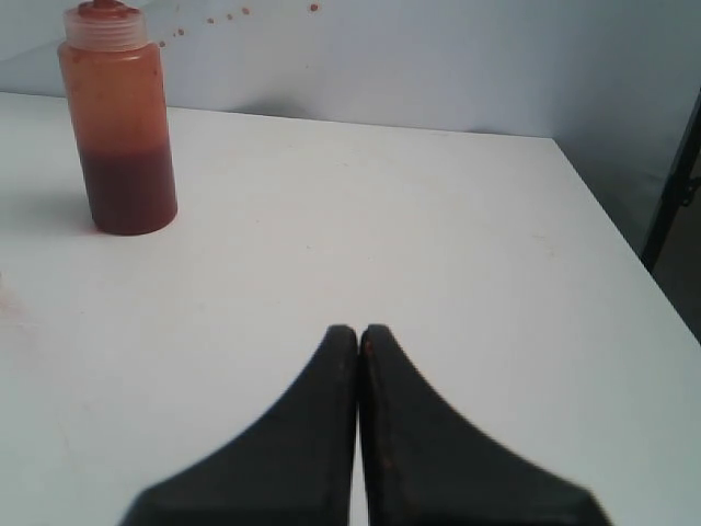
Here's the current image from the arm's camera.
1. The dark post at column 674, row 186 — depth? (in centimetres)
Approximately 73.8 centimetres.
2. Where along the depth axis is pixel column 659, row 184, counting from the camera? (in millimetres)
Approximately 759 millimetres.
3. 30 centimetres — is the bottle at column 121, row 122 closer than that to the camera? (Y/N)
N.
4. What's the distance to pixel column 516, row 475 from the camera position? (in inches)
Approximately 2.4 inches.
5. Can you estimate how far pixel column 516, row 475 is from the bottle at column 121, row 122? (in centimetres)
Approximately 41.8 centimetres.
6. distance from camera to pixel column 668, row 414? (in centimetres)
Approximately 34.9 centimetres.
